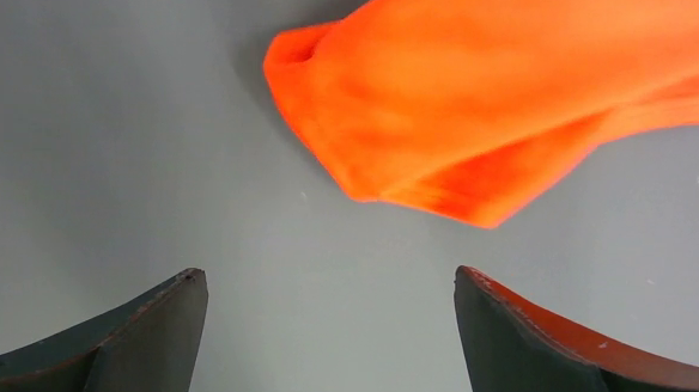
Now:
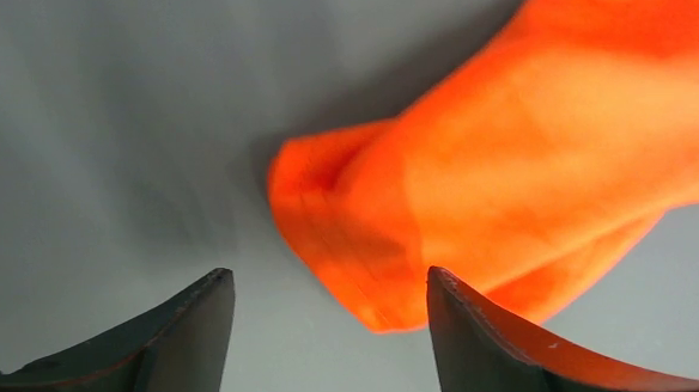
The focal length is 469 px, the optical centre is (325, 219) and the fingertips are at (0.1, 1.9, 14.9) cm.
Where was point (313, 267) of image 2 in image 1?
[308, 142]
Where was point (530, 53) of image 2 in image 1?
out of view
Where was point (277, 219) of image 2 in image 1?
[277, 101]
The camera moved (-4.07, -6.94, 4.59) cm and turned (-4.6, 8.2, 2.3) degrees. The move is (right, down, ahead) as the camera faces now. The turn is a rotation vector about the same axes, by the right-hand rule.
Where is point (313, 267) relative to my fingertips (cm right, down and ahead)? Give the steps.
In image 1: (308, 142)
Lens distortion: small
Corrected for the turn = (308, 142) rotated by (4.6, -8.2, -2.3) degrees = (235, 103)
Disparity in y = 103 - 267 = -164 px
Pixels from centre = 103 - 219 = -116 px
Depth = (focal length · move down - pixels from centre · move ahead) / disparity = (469 · (-6.94) - (-116) · 4.59) / (-164) = (-3254.86 - (-532.44)) / (-164) = -2722.42 / (-164) = 16.6 cm
Right of the camera = (x - centre x) · depth / focal length = (313 - 325) · 16.6 / 469 = -0.4 cm
Down from the camera = (y - centre y) · depth / focal length = (267 - 219) · 16.6 / 469 = 1.7 cm
From the fingertips = (right, down, depth) - fingertips = (-0.4, 1.7, 16.6) - (0.1, 1.9, 14.9) = (-0.5, -0.2, 1.7) cm
Between the fingers? maybe
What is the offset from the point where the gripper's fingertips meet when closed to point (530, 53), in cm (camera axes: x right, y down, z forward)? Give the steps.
In image 1: out of view, so can't triangulate
Depth ≈ 14.4 cm
Right of the camera = (x - centre x) · depth / focal length = (530 - 325) · 14.4 / 469 = 6.3 cm
Down from the camera = (y - centre y) · depth / focal length = (53 - 219) · 14.4 / 469 = -5.1 cm
From the fingertips = (right, down, depth) - fingertips = (6.3, -5.1, 14.4) - (0.1, 1.9, 14.9) = (6.2, -7.0, -0.5) cm
Between the fingers? no
